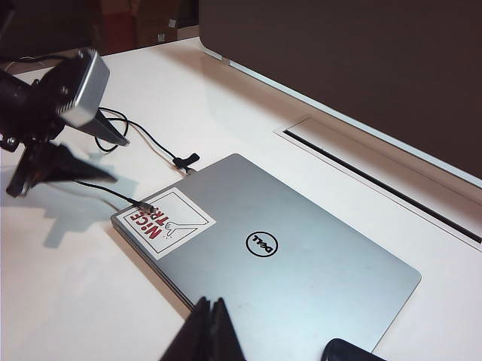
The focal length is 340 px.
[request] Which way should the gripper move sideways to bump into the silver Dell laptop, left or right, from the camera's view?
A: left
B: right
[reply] B
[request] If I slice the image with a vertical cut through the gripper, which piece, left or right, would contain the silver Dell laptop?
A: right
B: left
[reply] A
